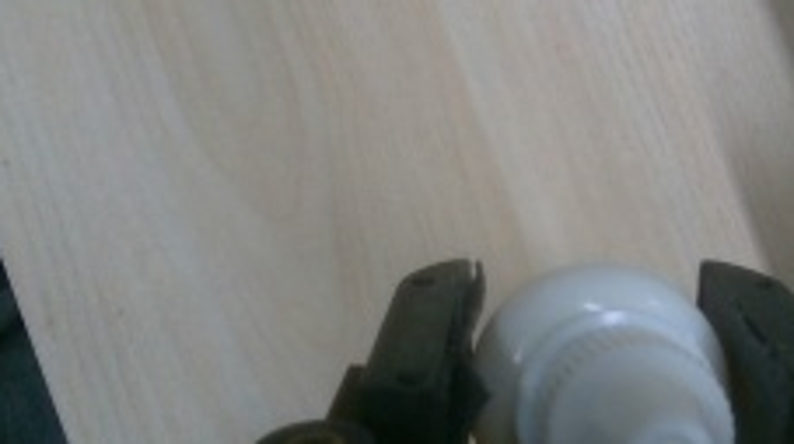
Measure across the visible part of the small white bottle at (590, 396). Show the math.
True size ~ 2.6 cm
Opposite edges: (491, 396), (725, 396)
Size in the image = 725 - 491 = 234 px
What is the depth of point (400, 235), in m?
0.17
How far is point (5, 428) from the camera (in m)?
0.24
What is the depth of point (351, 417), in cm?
7.6
